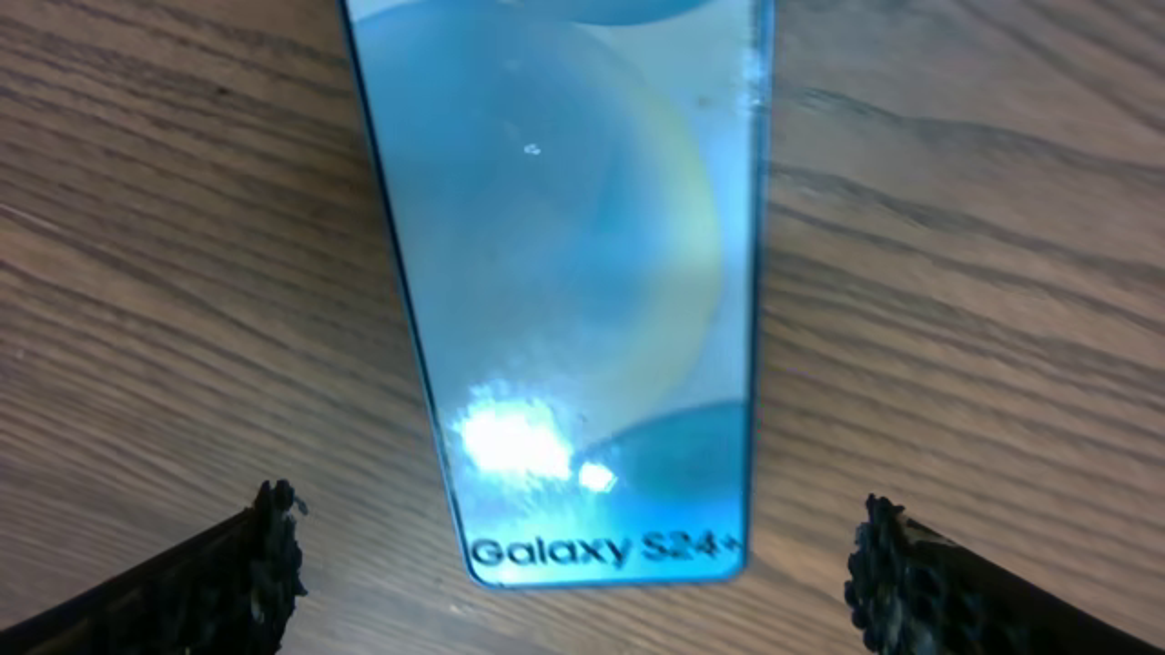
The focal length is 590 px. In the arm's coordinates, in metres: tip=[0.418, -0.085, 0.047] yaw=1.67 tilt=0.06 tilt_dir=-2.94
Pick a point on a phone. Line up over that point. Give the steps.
Phone: pixel (568, 111)
Spot straight below the gripper: (581, 405)
Gap right in the picture ≈ -0.003 m
Gap up in the picture ≈ 0.063 m
Picture right, in the arm's axes = (cos(yaw), sin(yaw)) = (cos(1.67), sin(1.67)) = (-0.099, 0.995)
Picture up, in the arm's axes = (-sin(yaw), cos(yaw)) = (-0.995, -0.099)
Move = gap right × picture right + gap up × picture up = -0.003 × (-0.099, 0.995) + 0.063 × (-0.995, -0.099) = (-0.062, -0.009) m
Target = tip + move = (0.418, -0.085) + (-0.062, -0.009) = (0.356, -0.094) m
Distance to move = √((-0.062)² + (-0.009)²) = 0.063 m
Lined up before moving (within 0.02 m)? 0.063 ≥ 0.02, so no
